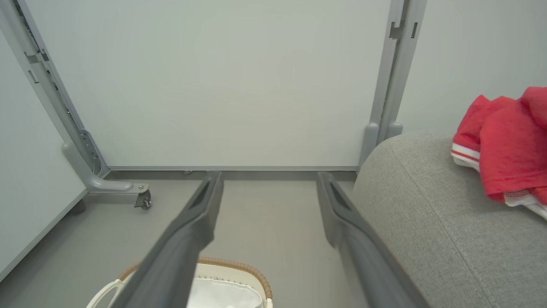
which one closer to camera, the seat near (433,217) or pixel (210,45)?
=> The seat near (433,217) is the nearer one.
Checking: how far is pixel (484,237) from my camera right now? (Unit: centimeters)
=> I'd estimate 24.7 cm.
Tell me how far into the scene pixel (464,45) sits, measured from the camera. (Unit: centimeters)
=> 59.5 cm from the camera.
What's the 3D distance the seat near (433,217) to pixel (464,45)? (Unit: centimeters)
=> approx 54.1 cm
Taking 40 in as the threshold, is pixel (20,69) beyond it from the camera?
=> no
